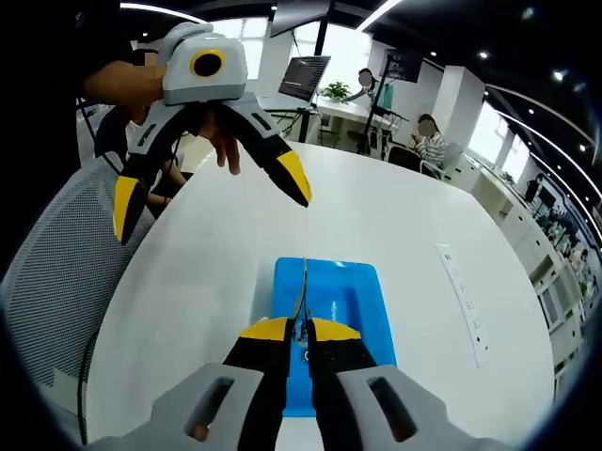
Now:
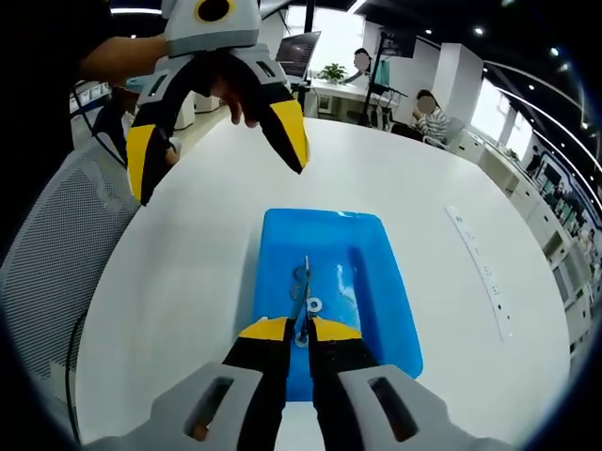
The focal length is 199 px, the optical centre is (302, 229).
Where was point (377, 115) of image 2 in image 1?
[377, 137]
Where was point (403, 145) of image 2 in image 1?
[399, 176]
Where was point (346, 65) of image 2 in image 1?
[350, 84]
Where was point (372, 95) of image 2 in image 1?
[374, 117]
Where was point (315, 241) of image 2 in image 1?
[314, 281]
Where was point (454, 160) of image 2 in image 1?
[449, 190]
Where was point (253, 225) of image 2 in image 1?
[257, 260]
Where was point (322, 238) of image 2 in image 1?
[320, 278]
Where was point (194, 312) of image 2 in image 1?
[204, 339]
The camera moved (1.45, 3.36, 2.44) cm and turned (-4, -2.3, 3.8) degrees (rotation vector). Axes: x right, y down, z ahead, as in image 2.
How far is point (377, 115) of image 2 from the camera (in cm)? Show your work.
Same point in image 1: (377, 137)
Lens distortion: too large to triangulate
Estimated depth ≈ 183.2 cm
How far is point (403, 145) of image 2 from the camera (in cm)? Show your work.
Same point in image 1: (399, 176)
Lens distortion: too large to triangulate
Estimated depth ≈ 56.7 cm
